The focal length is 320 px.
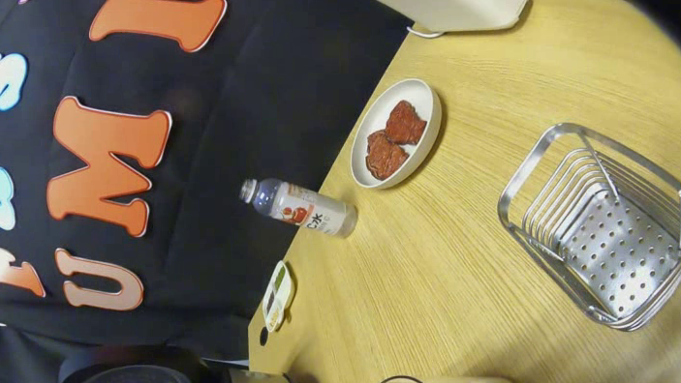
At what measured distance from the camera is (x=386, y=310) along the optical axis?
14.63 inches

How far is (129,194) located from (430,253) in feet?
2.27

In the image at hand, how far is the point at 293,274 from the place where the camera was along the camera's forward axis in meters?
0.74

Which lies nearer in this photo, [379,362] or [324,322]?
[379,362]

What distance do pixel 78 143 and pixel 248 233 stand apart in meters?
0.53

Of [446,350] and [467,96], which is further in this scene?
[467,96]

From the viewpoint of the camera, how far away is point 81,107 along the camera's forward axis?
500 millimetres

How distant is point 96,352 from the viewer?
0.24 m

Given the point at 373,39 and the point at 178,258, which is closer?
the point at 373,39

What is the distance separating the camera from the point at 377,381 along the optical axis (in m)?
0.31

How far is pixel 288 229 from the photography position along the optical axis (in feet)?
2.70

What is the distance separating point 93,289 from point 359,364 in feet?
2.95

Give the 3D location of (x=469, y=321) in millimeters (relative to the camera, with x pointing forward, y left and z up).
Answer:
(251, -127, -130)

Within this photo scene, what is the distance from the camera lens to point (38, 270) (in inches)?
23.65

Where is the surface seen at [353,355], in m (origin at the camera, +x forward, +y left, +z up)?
(0.384, -0.025, -0.262)

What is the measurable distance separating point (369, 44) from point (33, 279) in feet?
4.14

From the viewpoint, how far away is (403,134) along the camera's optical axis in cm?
46.6
